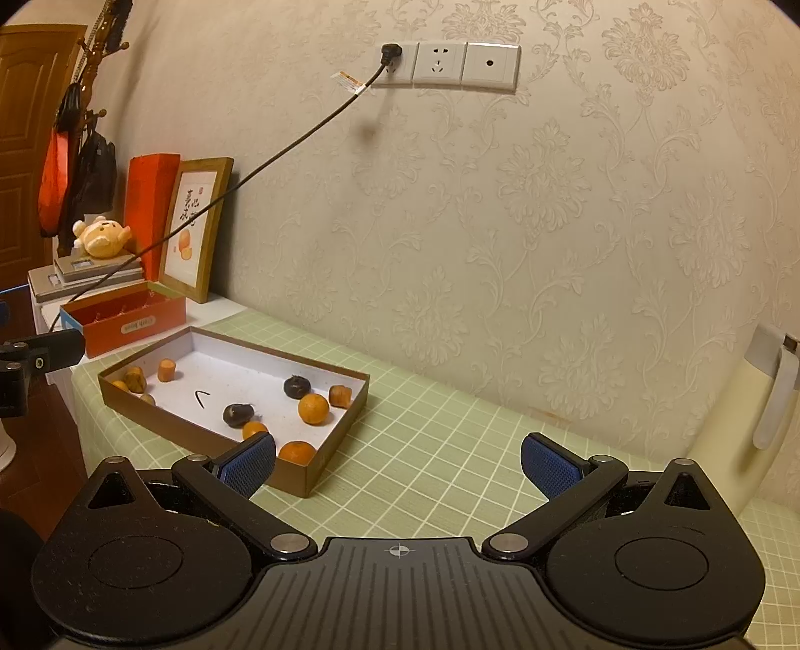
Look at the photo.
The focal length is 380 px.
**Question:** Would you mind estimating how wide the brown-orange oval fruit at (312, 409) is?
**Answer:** about 4.0 centimeters

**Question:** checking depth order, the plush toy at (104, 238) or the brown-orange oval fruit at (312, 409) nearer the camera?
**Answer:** the brown-orange oval fruit

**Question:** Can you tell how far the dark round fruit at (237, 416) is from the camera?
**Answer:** about 41.7 centimeters

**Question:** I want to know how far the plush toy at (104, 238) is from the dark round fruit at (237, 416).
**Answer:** about 85.1 centimeters

